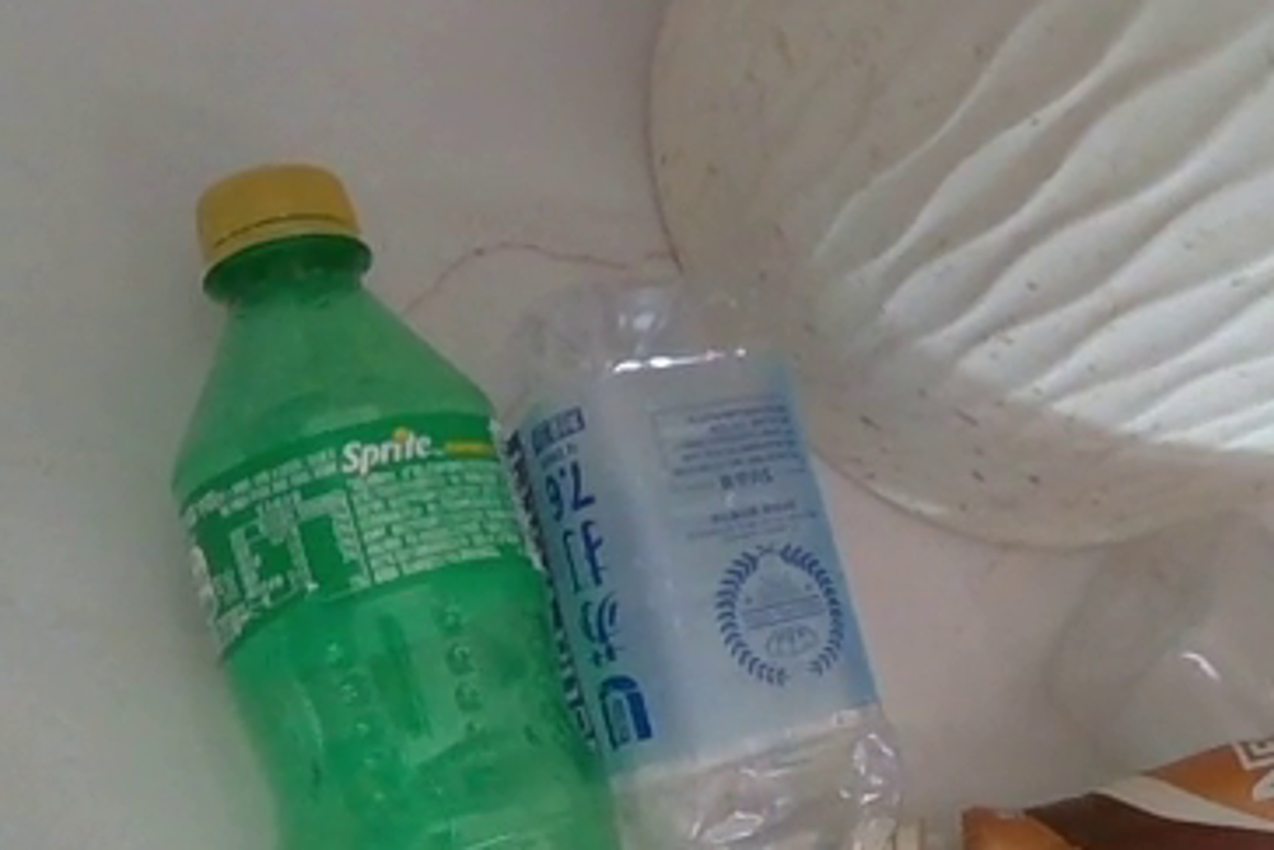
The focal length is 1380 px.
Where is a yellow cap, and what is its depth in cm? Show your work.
Position in the image: (278, 211)
Edges: (198, 224), (349, 192)
Span in the image = sqrt((349 - 198)^2 + (224 - 192)^2) = 154 px
Real span: about 2.9 cm
Distance = focal length * real span / span in the image = 1380 * 2.9 / 154 = 26.0 cm
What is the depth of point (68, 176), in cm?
29.2
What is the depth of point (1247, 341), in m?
0.244
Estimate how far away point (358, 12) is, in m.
0.336
